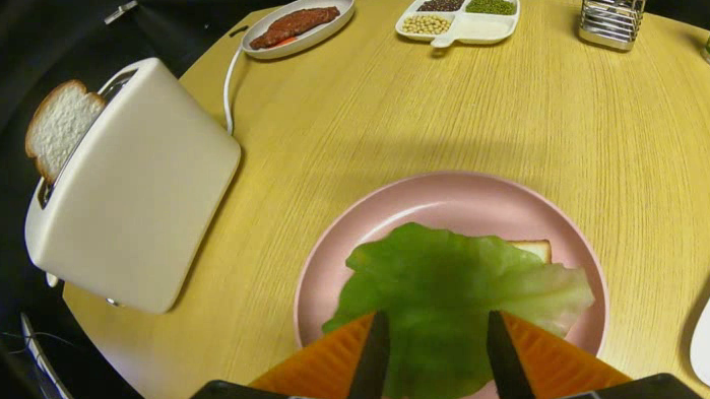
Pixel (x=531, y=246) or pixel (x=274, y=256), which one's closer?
Pixel (x=531, y=246) is closest.

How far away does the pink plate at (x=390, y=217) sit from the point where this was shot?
The pink plate at (x=390, y=217) sits about 23.7 centimeters away.

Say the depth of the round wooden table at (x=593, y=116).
24.3 centimeters.

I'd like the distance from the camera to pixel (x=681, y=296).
That's 14.3 centimeters.

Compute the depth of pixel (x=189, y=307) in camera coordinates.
About 29.6 centimeters from the camera.

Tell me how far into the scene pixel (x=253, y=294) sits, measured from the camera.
The depth is 27.5 centimeters.

